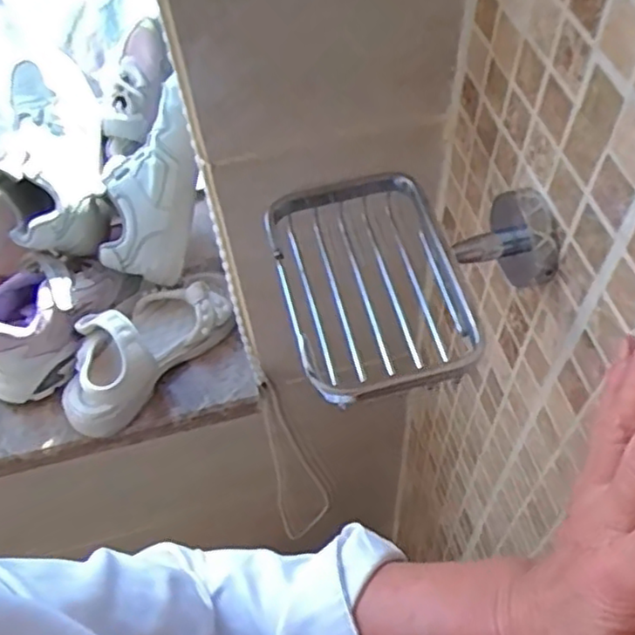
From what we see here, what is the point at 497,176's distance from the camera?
1.313ft

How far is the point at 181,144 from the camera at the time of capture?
1.985ft

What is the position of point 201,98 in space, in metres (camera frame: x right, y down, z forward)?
(-0.068, -0.130, 0.396)

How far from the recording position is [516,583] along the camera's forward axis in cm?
31.5

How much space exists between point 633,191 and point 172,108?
0.45 metres

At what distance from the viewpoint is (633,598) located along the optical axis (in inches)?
9.62

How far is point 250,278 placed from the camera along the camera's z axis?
1.776 feet

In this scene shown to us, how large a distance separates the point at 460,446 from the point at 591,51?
39.7cm

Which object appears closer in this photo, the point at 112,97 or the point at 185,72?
the point at 185,72

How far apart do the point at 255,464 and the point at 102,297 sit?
0.27 meters

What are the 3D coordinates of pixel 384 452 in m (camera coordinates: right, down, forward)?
(0.087, 0.176, 0.874)

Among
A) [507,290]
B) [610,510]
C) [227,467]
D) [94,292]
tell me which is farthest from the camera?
[227,467]

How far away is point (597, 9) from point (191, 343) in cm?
46.5

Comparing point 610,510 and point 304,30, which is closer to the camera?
point 610,510

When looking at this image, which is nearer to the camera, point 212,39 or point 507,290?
point 212,39

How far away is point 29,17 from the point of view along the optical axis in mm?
761

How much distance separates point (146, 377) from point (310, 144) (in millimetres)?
279

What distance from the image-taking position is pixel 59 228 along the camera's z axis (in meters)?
0.61

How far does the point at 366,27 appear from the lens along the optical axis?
1.256 feet

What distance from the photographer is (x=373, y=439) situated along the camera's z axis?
0.85m

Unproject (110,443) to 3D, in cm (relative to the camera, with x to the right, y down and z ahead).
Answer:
(-19.1, 11.6, 61.9)

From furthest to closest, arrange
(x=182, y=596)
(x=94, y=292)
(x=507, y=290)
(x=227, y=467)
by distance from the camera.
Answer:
(x=227, y=467) > (x=94, y=292) > (x=507, y=290) > (x=182, y=596)

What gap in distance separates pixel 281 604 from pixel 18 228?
41.3 cm
